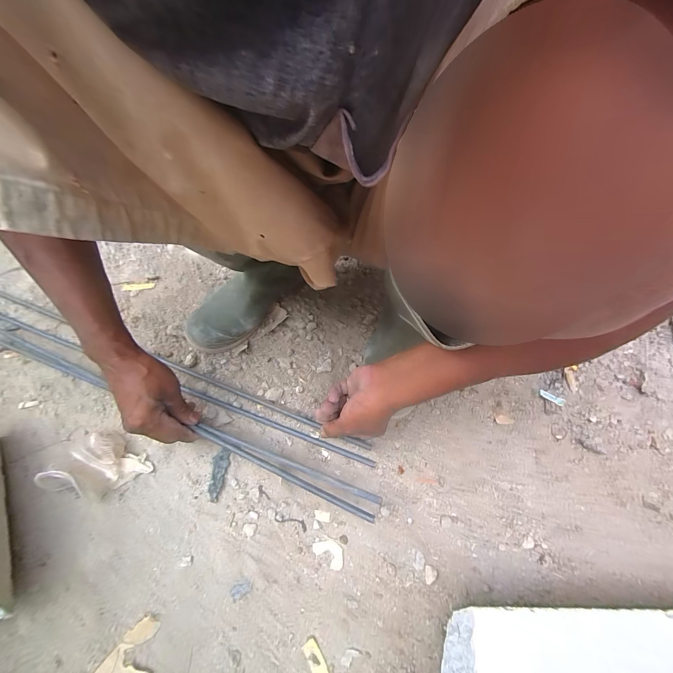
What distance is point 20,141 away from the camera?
0.540 feet

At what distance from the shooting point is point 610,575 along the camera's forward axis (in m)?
0.334

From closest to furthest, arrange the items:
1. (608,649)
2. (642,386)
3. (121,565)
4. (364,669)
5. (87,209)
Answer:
(87,209) → (608,649) → (364,669) → (121,565) → (642,386)

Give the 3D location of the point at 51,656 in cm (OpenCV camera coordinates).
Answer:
(-28.4, 31.8, 30.3)

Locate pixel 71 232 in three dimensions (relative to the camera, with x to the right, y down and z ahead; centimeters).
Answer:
(-16.8, -6.6, 19.3)

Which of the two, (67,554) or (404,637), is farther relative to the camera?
(67,554)

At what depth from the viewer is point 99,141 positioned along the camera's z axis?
0.637 ft

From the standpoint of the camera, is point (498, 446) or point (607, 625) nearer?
point (607, 625)

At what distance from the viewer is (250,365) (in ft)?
1.618

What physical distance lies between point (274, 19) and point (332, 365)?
0.409 metres

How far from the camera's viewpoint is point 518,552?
0.349 m

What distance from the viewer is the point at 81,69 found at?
15.8 centimetres

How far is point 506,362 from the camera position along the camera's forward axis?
0.291m

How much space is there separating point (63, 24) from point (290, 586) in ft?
1.547

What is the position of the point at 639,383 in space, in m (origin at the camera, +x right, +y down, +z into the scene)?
(0.466, 0.072, 0.468)

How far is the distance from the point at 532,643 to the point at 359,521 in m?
0.182

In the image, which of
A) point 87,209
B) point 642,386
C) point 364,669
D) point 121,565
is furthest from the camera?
point 642,386

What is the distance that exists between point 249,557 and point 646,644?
1.193 ft

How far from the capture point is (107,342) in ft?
1.092

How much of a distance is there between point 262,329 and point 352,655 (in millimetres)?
423

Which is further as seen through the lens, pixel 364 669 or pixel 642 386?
pixel 642 386

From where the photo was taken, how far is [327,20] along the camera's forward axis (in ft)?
0.406

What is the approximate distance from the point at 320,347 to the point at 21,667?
471mm
